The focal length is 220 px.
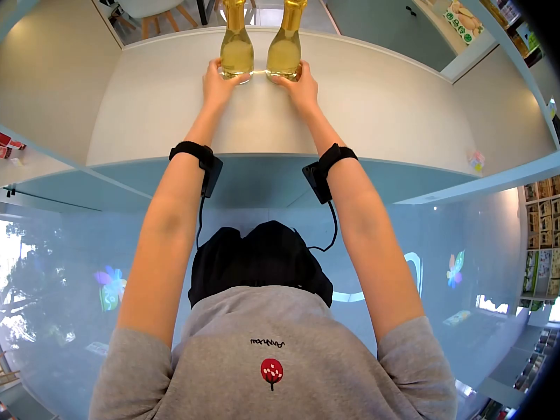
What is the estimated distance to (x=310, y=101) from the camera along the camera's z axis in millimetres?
348

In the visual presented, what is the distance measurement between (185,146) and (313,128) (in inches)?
8.06

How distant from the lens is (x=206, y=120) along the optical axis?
0.299 metres

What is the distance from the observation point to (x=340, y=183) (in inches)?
11.16

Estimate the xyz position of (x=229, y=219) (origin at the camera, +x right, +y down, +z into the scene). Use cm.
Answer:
(-28.1, 5.3, 117.3)

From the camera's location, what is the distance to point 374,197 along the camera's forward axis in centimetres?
25.5

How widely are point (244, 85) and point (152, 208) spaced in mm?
338

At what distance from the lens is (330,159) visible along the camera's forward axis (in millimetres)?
295

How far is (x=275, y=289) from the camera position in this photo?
33.1 cm

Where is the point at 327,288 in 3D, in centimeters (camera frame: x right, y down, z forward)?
(10.3, 16.3, 42.2)

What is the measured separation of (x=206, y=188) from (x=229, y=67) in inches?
9.67

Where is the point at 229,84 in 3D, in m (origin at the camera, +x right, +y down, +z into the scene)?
(-0.086, -0.230, 0.338)

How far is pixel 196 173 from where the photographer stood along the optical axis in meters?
0.271

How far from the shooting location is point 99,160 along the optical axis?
347mm

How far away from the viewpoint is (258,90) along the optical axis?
16.22 inches
